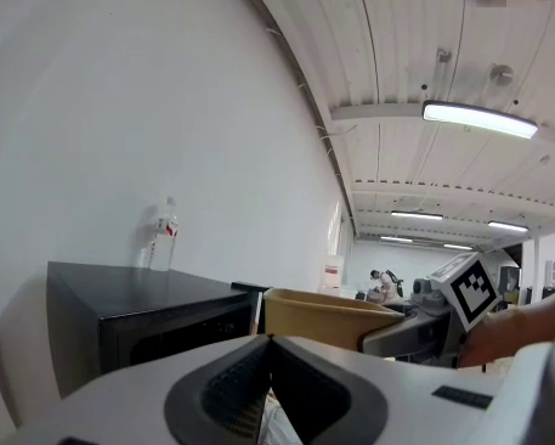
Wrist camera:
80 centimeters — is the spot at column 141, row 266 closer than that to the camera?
yes
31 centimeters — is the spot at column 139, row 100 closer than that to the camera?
no
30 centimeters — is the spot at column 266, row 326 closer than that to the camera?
yes
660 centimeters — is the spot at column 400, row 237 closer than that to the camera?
yes
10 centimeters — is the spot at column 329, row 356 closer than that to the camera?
yes
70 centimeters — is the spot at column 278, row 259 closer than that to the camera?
no
